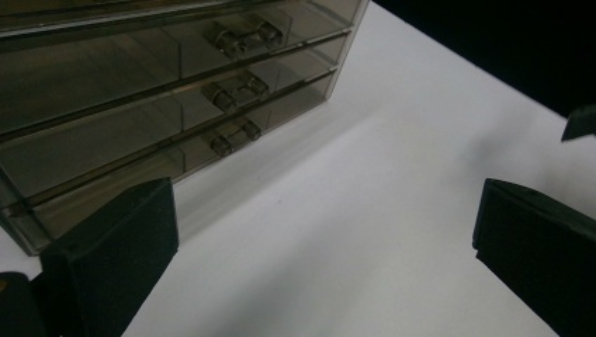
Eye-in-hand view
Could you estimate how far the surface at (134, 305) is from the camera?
6.8 cm.
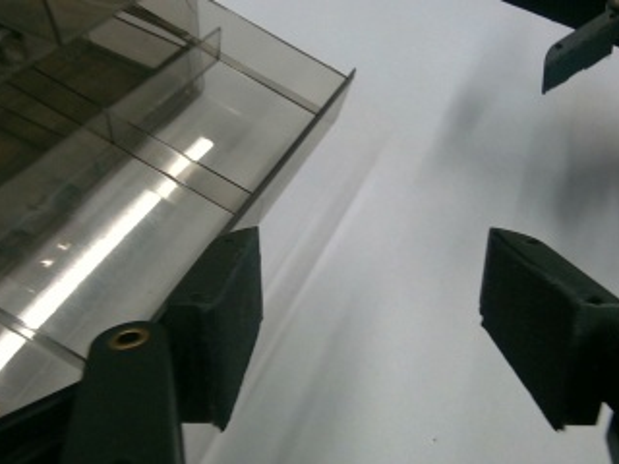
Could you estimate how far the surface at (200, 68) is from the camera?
23.3 cm.
